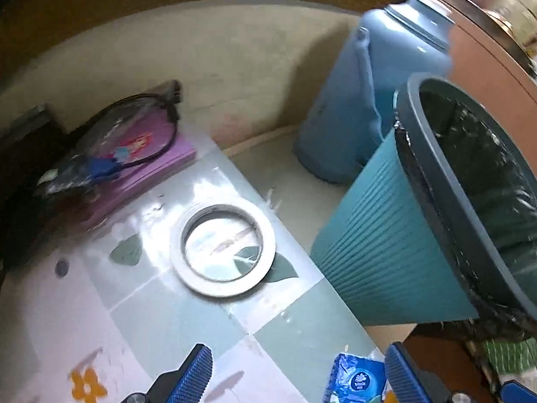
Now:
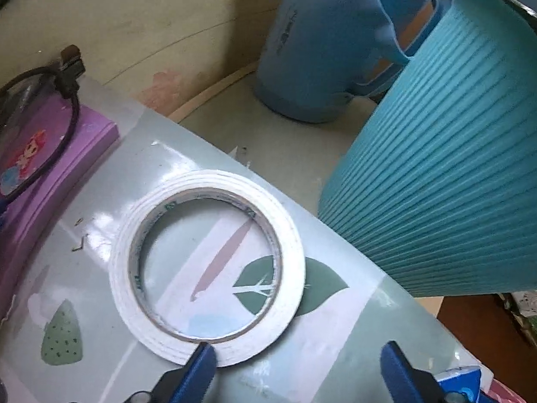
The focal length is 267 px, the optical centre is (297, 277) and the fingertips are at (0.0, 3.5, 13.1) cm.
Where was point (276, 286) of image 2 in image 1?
[256, 262]
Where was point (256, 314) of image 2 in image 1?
[241, 274]
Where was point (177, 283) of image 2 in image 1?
[205, 245]
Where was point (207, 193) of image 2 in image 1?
[235, 209]
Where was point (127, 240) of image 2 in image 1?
[186, 218]
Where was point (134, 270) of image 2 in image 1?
[185, 233]
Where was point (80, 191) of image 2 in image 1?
[166, 179]
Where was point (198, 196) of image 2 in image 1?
[230, 210]
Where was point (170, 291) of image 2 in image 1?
[199, 248]
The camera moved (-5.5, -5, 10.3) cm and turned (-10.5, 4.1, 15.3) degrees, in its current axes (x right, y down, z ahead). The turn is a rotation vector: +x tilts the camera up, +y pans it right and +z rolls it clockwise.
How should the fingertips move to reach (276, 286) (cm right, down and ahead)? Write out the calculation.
Same point in image 1: (256, 262)
Lens distortion: small
With the camera's turn undone = (256, 262) rotated by (10.5, -4.1, -15.3) degrees = (226, 226)
Shift in y = 226 − 286 = -60 px
Pixels from centre = 226 − 277 = -51 px
Depth = (focal length × move down − pixels from centre × move ahead) ÷ shift = (267 × (-5) − (-51) × 10.3) ÷ (-60) = (-1335 − (-525.3)) ÷ (-60) = -809.7 ÷ (-60) = 13.5 cm
Right of the camera = (x − centre x) × depth ÷ focal length = (276 − 297) × 13.5 ÷ 267 = -1.1 cm
Down from the camera = (y − centre y) × depth ÷ focal length = (286 − 277) × 13.5 ÷ 267 = 0.5 cm
From the fingertips = (right, down, depth) − fingertips = (-1.1, 0.5, 13.5) − (0.0, 3.5, 13.1) = (-1.1, -3.0, 0.4) cm
Between the fingers? no
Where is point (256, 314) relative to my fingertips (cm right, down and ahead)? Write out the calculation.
Same point in image 1: (241, 274)
Lens distortion: small
With the camera's turn undone = (241, 274) rotated by (10.5, -4.1, -15.3) degrees = (215, 243)
Shift in y = 243 − 314 = -71 px
Pixels from centre = 243 − 277 = -34 px
Depth = (focal length × move down − pixels from centre × move ahead) ÷ shift = (267 × (-5) − (-34) × 10.3) ÷ (-71) = (-1335 − (-350.2)) ÷ (-71) = -984.8 ÷ (-71) = 13.9 cm
Right of the camera = (x − centre x) × depth ÷ focal length = (256 − 297) × 13.9 ÷ 267 = -2.1 cm
Down from the camera = (y − centre y) × depth ÷ focal length = (314 − 277) × 13.9 ÷ 267 = 1.9 cm
From the fingertips = (right, down, depth) − fingertips = (-2.1, 1.9, 13.9) − (0.0, 3.5, 13.1) = (-2.1, -1.6, 0.8) cm
Between the fingers? maybe
